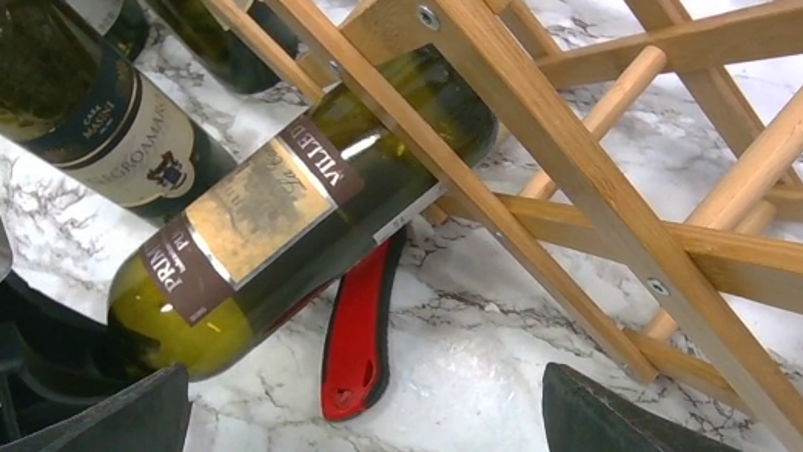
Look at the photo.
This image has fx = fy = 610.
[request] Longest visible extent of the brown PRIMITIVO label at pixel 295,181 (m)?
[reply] I'd put the brown PRIMITIVO label at pixel 295,181 at 0.101 meters.
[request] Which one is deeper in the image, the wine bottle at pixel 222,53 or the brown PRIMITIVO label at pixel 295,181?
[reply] The wine bottle is more distant.
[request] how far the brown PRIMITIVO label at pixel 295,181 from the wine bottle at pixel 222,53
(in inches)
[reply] They're about 8.1 inches apart.
